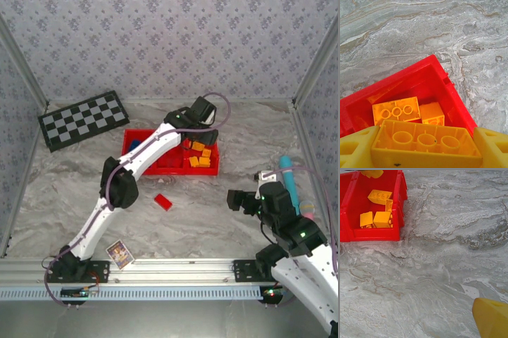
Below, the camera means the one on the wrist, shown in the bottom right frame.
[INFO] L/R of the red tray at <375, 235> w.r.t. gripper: left
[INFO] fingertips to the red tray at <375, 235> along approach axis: 0.216 metres
